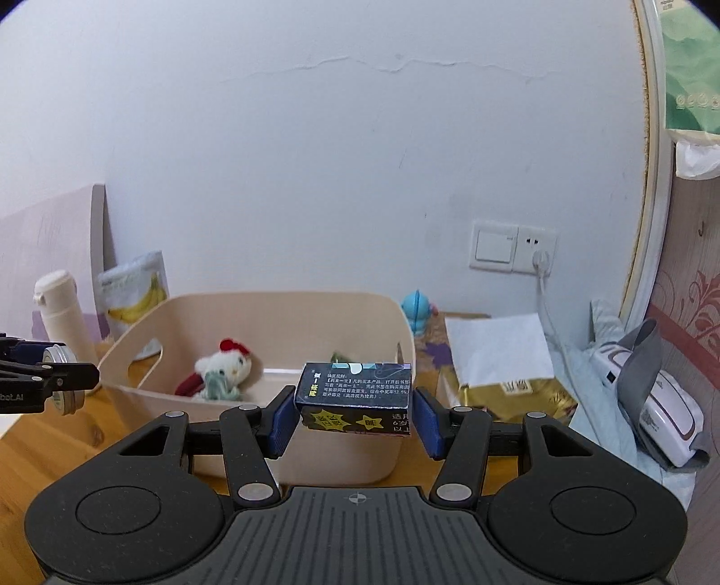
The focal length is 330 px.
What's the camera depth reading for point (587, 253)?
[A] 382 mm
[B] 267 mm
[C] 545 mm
C
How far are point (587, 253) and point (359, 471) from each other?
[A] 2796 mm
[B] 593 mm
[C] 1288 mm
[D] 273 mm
B
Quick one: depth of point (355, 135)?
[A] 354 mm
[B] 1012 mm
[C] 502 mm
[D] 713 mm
C
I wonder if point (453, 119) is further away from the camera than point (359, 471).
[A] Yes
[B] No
A
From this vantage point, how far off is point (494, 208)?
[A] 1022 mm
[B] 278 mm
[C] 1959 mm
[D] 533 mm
D
